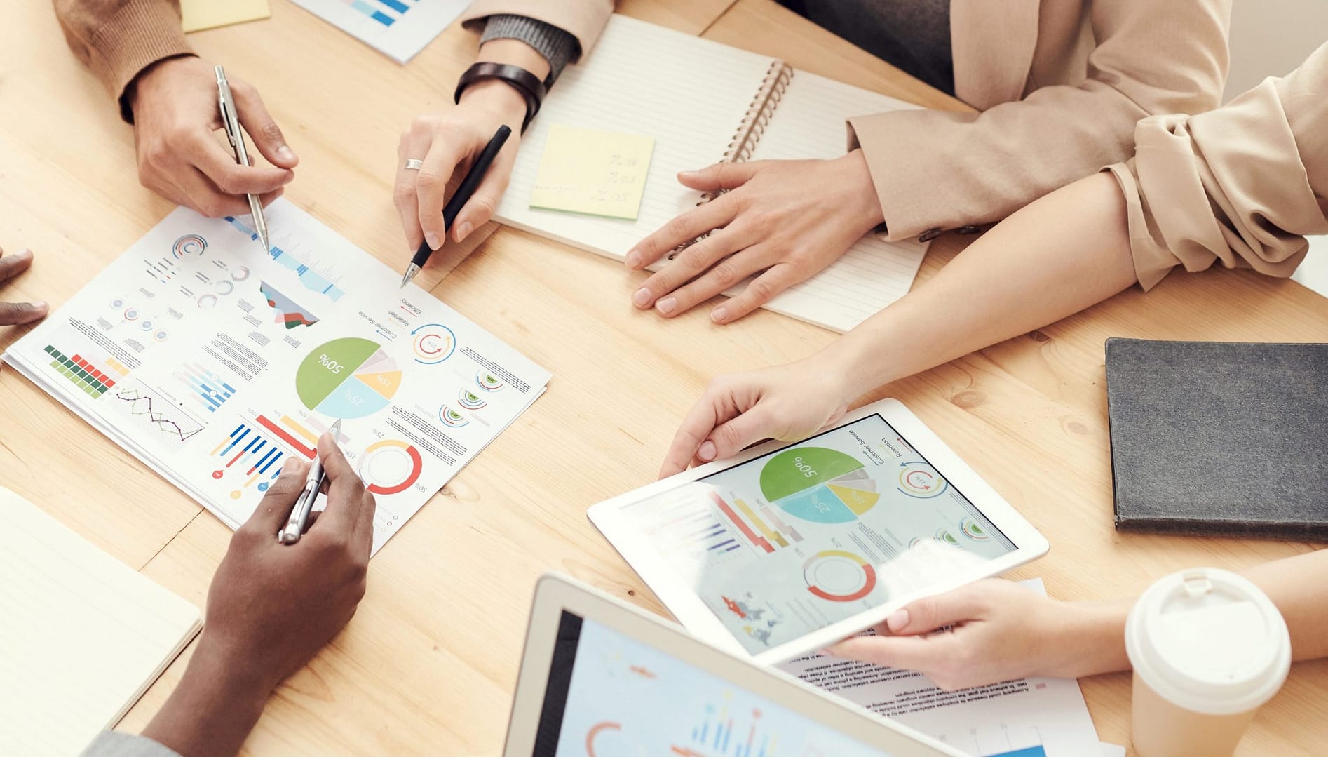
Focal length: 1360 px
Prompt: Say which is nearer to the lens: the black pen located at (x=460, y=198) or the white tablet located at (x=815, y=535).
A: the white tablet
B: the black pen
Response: A: the white tablet

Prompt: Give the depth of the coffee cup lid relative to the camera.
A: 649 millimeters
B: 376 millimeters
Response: A: 649 millimeters

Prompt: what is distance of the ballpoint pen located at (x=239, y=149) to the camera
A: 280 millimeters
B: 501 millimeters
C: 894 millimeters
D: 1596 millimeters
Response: C: 894 millimeters

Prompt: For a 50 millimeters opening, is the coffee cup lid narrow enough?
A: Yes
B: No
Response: B: No

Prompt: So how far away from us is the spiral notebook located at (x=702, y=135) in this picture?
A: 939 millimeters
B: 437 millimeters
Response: A: 939 millimeters

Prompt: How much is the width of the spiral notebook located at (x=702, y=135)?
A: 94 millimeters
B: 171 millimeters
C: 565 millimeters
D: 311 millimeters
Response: B: 171 millimeters

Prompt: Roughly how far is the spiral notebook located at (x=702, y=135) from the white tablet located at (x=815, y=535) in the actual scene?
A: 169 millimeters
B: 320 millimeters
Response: B: 320 millimeters

